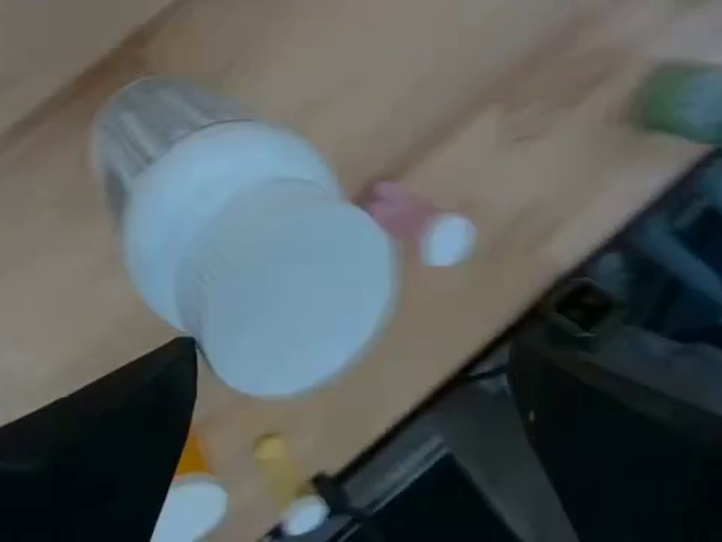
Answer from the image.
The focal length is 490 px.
To get my fingers lined up with the white cap near (448, 241), which way and how far do I move sideways? Roughly is fine. Reply in plain English.

Roughly 5 centimeters to the right for the white cap near (448, 241).

What's the z-distance of the white cap near (448, 241) from the camera? Roughly is fine. Reply in plain English.

About 23 centimeters from the camera.

